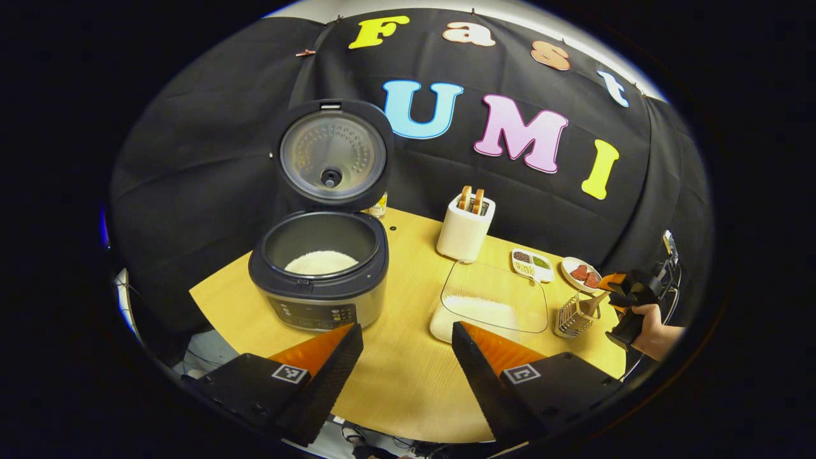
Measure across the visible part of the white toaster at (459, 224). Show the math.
Physical size ≈ 12.3 cm
Edge pixels: (444, 219), (487, 234)
Apparent size = √((487 - 444)² + (234 - 219)²) = 46 px
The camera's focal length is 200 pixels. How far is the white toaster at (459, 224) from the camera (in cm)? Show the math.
Depth = focal length · physical size / apparent size = 200 · 12.3 / 46 = 53.5 cm
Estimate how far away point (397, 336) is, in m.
0.33
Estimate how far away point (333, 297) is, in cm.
22.6
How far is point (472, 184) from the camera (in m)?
0.76
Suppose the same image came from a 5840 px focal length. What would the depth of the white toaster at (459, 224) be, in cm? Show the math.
Depth = focal length · physical size / apparent size = 5840 · 12.3 / 46 = 1561.6 cm
